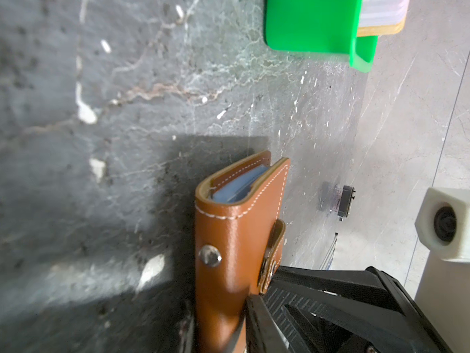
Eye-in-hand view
**If you stood in front of the camera, facing it, which way, left or right, would you turn your head to look straight at the small green plastic tray located at x=311, y=19?**
Left.

**Going by the picture, should the small green plastic tray located at x=311, y=19 be shifted left or right to make it less off-centre?**
Left.

